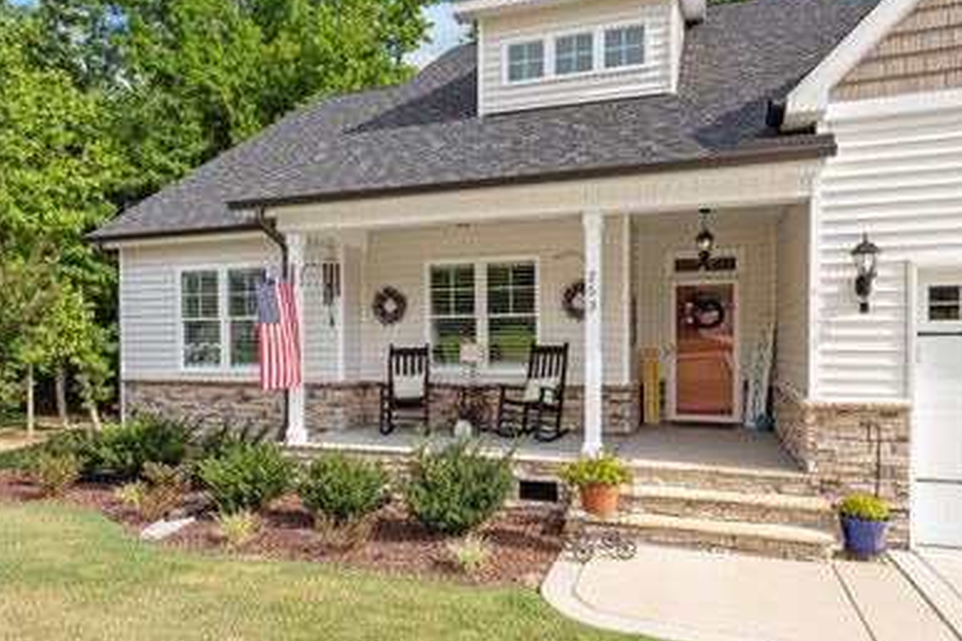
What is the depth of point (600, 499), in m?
5.82
